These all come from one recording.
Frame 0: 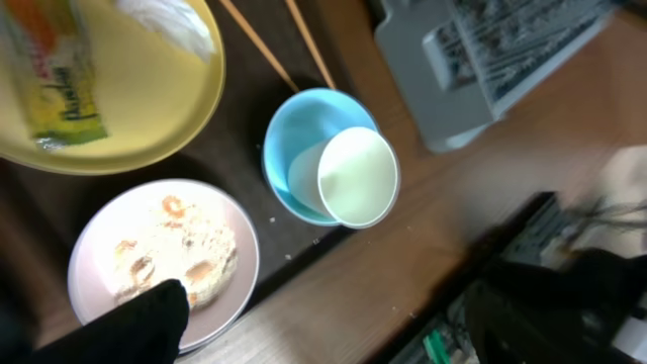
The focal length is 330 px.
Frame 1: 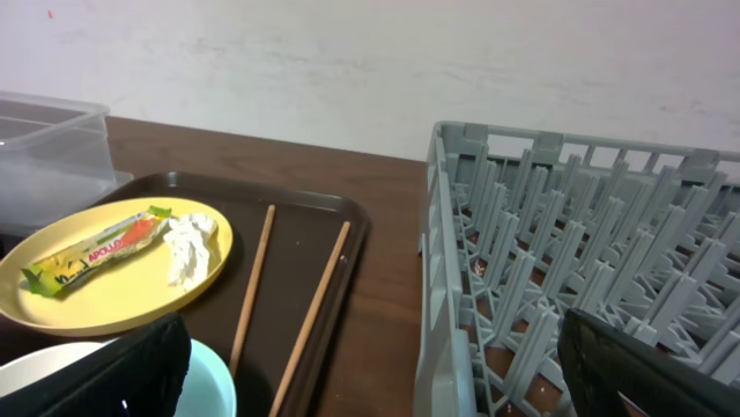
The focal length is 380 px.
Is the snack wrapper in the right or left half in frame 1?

left

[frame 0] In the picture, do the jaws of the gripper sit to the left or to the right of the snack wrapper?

right

